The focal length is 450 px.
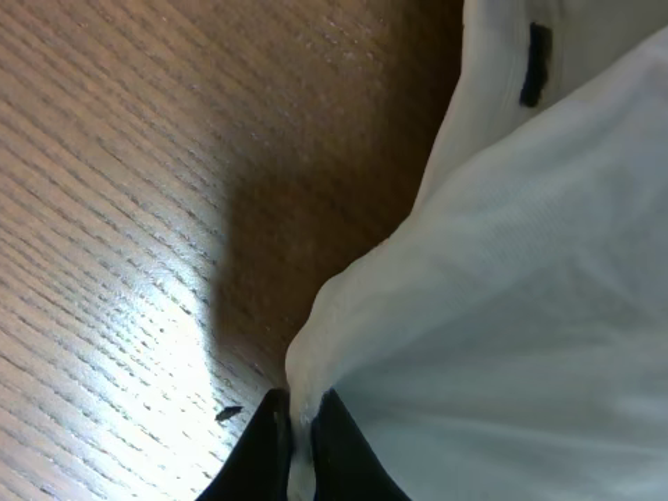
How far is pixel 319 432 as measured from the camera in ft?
0.237

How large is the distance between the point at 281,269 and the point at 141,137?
0.134 ft

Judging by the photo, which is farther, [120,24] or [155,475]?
[155,475]

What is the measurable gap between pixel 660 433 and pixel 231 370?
0.102 meters

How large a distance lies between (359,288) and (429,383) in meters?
0.028

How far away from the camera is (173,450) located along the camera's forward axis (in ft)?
0.356

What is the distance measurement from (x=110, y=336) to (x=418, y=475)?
8.0cm

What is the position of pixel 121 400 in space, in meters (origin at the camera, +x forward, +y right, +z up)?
(0.105, -0.051, -0.036)

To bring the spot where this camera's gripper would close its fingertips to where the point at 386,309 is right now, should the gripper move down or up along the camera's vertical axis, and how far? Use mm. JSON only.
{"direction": "up", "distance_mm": 21}

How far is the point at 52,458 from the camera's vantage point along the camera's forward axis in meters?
0.107

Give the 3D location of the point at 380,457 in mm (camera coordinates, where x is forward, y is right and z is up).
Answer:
(107, 11, -49)

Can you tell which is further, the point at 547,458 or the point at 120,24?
the point at 547,458

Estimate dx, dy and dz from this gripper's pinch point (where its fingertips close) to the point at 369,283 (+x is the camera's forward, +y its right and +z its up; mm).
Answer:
(2, 15, 27)

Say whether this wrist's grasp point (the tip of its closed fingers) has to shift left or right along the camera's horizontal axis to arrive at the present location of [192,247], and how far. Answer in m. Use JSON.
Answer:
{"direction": "left", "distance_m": 0.023}

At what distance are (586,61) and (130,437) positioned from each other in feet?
0.429

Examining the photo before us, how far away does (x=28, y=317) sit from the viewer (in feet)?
0.325

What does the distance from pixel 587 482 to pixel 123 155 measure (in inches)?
5.25

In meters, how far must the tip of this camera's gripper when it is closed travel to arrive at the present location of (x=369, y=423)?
0.019

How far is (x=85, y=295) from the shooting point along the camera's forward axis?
0.099 m

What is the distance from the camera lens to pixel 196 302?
0.101m

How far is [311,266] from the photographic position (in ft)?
0.330

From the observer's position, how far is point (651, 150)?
0.313 feet

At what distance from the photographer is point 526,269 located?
99mm

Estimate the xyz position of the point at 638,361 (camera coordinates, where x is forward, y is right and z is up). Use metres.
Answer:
(0.107, 0.069, -0.025)
